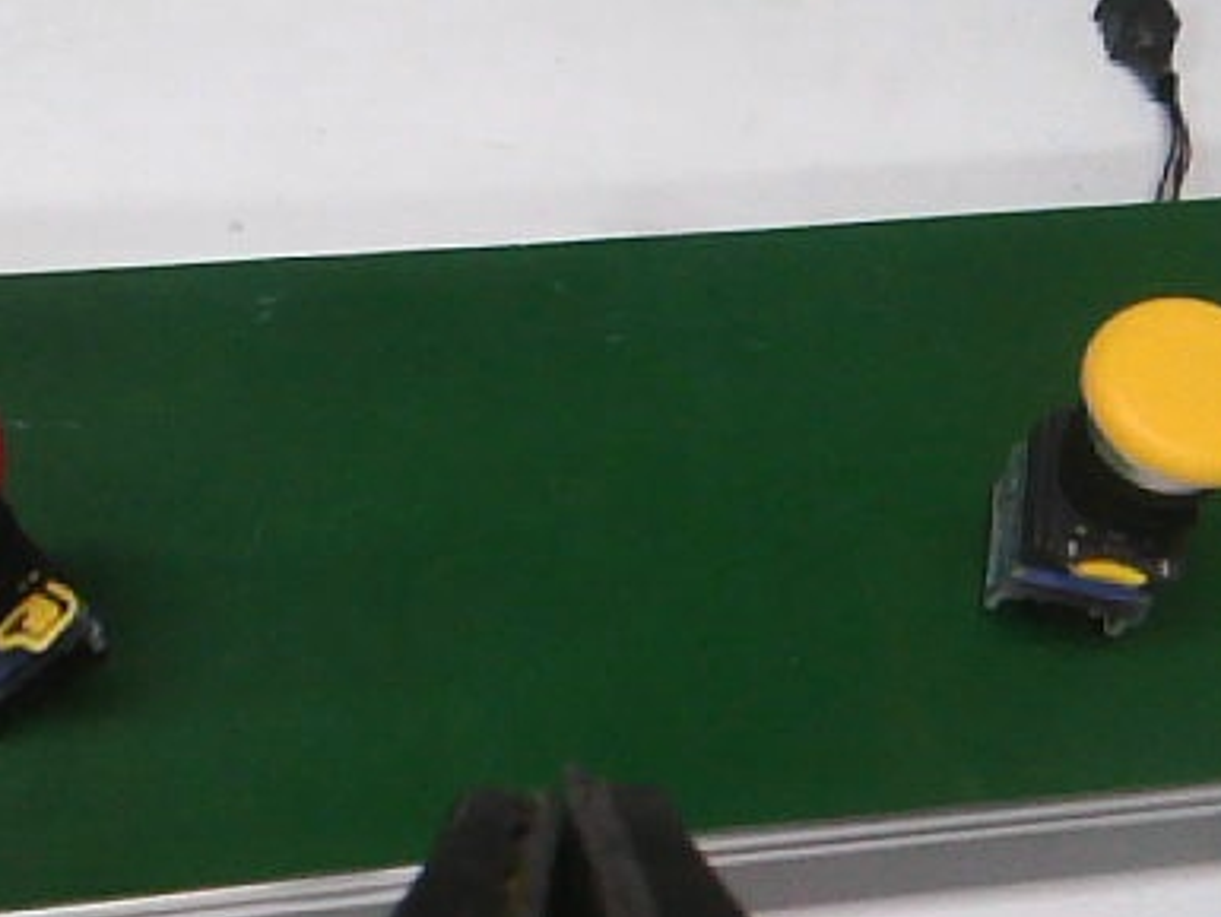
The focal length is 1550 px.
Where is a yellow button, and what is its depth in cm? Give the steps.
Position in the image: (1194, 391)
Edge pixels: (1192, 299), (1192, 483)
Span in pixels = 483 - 299 = 184 px
Real span ~ 3.5 cm
Distance = focal length * real span / span in pixels = 1550 * 3.5 / 184 = 29.5 cm
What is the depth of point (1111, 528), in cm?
30.1
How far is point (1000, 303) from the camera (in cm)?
37.0
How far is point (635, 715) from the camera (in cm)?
31.8
